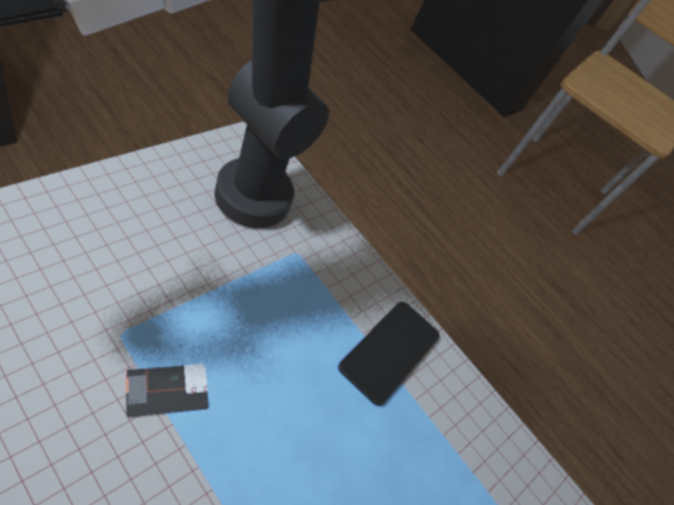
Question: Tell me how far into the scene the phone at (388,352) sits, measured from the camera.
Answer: 27.6 inches

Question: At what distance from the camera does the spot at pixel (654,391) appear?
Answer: 72.3 inches

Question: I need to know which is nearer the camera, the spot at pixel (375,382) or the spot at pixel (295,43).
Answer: the spot at pixel (295,43)

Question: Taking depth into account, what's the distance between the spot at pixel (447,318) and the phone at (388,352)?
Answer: 42.6 inches

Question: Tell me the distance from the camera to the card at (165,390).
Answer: 23.2 inches

